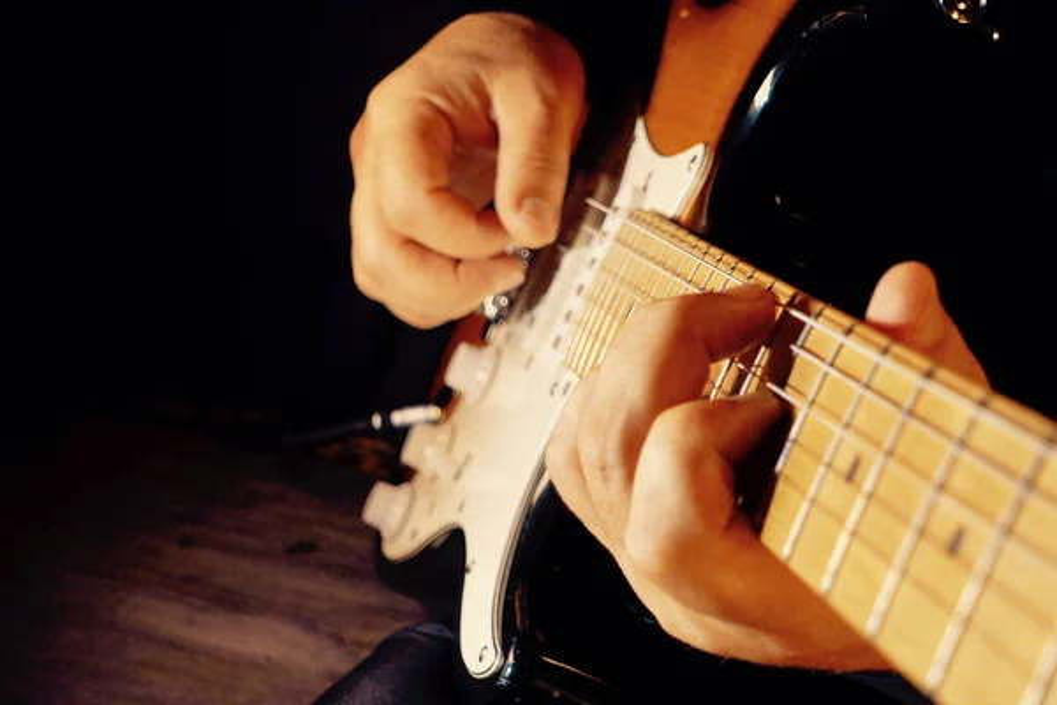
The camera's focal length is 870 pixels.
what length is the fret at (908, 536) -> Probably 49 mm.
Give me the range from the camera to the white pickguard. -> I'd estimate 359 mm.
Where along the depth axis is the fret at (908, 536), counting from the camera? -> The depth is 160 mm.
